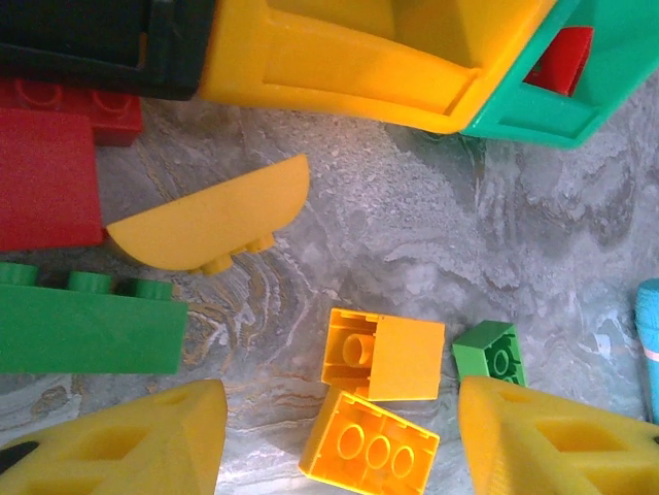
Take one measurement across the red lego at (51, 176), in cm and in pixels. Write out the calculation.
Real size ≈ 3.1 cm
Edge pixels: (51, 112), (51, 246)
Size in the image = 246 - 112 = 134 px
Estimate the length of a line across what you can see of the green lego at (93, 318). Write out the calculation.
Real size ≈ 2.4 cm
Edge pixels: (93, 273), (93, 372)
Size in the image = 372 - 273 = 99 px
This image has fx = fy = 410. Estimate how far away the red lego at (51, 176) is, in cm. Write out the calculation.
Distance = focal length * real size / size in the image = 410 * 3.1 / 134 = 9.5 cm
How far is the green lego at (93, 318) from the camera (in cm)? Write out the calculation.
Distance = focal length * real size / size in the image = 410 * 2.4 / 99 = 9.9 cm
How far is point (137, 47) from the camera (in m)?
0.101
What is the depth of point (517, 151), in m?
0.270
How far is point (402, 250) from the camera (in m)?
0.203
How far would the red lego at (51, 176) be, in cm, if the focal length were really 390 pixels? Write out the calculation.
Distance = focal length * real size / size in the image = 390 * 3.1 / 134 = 9.0 cm
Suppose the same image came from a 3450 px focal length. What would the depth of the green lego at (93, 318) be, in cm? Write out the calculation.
Distance = focal length * real size / size in the image = 3450 * 2.4 / 99 = 83.6 cm
